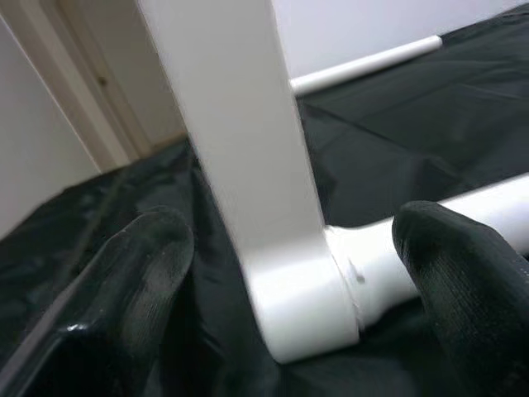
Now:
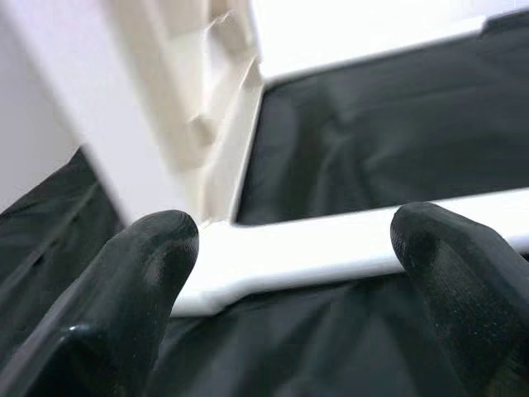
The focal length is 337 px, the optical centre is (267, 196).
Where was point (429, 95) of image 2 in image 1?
[438, 93]
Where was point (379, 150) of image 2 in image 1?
[429, 139]
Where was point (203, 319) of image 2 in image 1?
[343, 351]
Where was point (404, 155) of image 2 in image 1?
[462, 138]
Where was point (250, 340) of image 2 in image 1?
[431, 363]
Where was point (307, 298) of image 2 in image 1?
hidden
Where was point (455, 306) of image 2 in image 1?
on the gripper
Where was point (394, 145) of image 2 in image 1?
[442, 134]
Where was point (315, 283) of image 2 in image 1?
hidden
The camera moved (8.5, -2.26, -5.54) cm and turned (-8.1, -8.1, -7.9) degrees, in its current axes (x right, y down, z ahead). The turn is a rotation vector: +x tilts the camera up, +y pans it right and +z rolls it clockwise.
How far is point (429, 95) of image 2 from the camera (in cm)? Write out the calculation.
Same point in image 1: (438, 93)
Lens distortion: small
Corrected for the turn = (438, 93) rotated by (8.1, 8.1, 7.9) degrees = (533, 58)
Parallax in x = 533 − 429 = 104 px
Pixels from centre = 533 − 267 = 266 px
Depth = (focal length × move right − pixels from centre × move ahead) / parallax = (337 × 8.5 − 266 × (-5.54)) / 104 = (2864.5 − (-1473.64)) / 104 = 4338.14 / 104 = 41.7 cm
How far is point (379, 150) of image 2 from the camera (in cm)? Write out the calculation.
Same point in image 1: (429, 139)
Lens distortion: small
Corrected for the turn = (429, 139) rotated by (8.1, 8.1, 7.9) degrees = (510, 111)
Parallax in x = 510 − 379 = 131 px
Pixels from centre = 510 − 267 = 243 px
Depth = (focal length × move right − pixels from centre × move ahead) / parallax = (337 × 8.5 − 243 × (-5.54)) / 131 = (2864.5 − (-1346.22)) / 131 = 4210.72 / 131 = 32.1 cm
